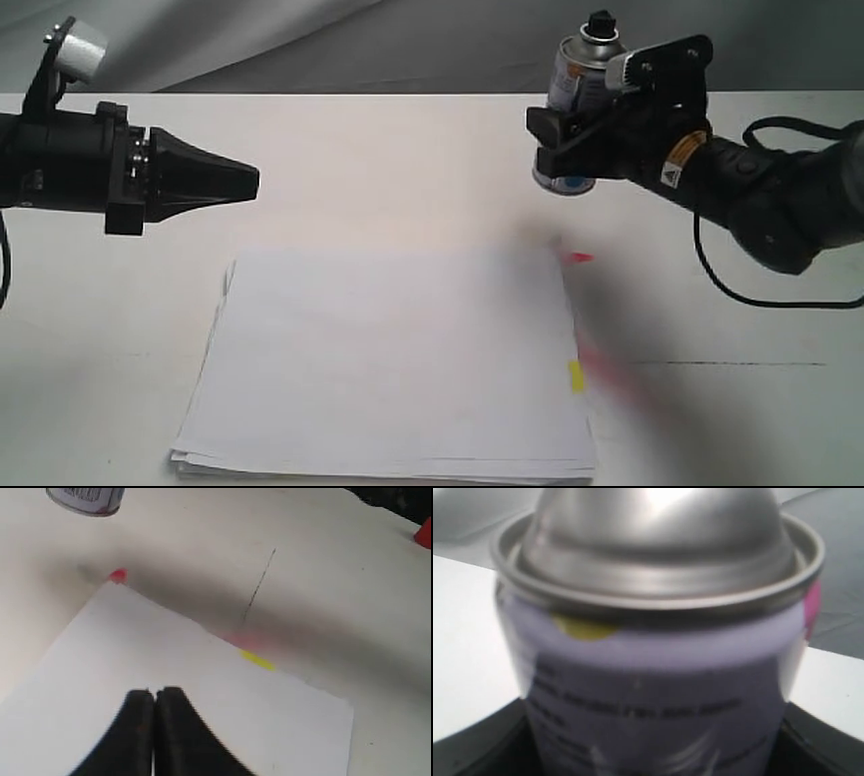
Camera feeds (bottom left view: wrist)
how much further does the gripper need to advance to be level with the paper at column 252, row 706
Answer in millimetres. around 230 mm
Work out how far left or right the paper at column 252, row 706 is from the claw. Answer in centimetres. 7.7 cm to the right
